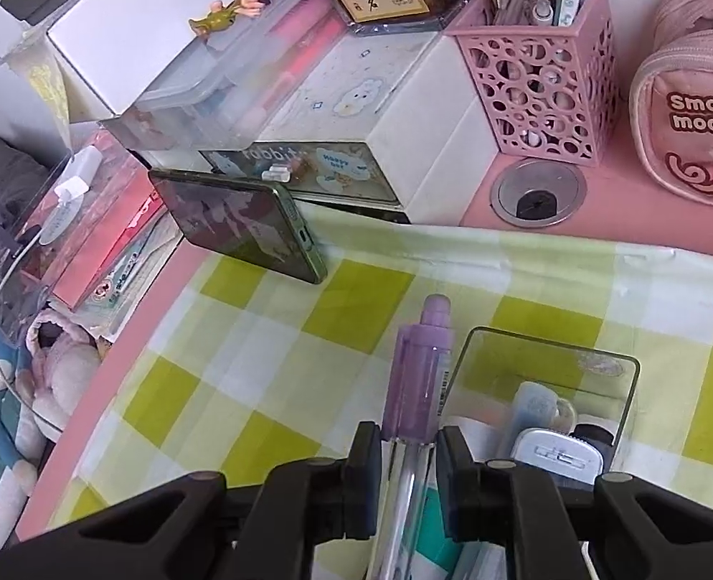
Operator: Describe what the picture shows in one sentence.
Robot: A black gripper is at a purple-topped clear pen-like item above a desk with a green and white checked cover, with a phone, boxes, a clear container of small items and a pink basket around it.
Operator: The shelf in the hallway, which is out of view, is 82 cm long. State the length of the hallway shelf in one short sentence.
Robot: The hallway shelf is 82 cm long.
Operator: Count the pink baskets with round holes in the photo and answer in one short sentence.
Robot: There is one pink basket with round holes.
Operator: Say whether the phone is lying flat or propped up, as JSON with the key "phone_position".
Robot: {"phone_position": "propped up"}
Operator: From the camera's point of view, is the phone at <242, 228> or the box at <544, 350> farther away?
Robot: the phone
